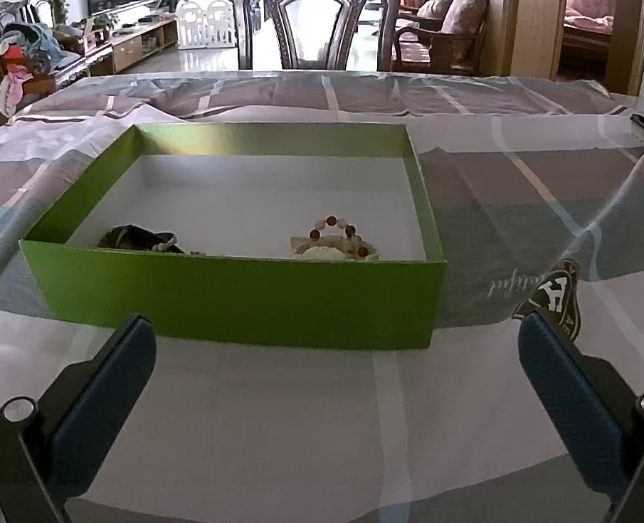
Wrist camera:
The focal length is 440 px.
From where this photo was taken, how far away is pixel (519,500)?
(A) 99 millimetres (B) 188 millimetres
(B)
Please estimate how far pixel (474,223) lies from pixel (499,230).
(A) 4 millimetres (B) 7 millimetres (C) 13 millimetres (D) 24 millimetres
(D)
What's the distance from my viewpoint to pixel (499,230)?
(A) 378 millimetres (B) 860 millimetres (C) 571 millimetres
(A)
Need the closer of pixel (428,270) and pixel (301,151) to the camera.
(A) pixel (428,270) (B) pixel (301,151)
(A)
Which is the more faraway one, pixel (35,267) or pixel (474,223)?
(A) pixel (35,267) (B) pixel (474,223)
(B)
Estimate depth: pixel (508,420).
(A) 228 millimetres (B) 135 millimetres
(A)
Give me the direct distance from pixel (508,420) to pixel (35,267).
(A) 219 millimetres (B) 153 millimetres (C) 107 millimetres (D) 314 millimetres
(D)
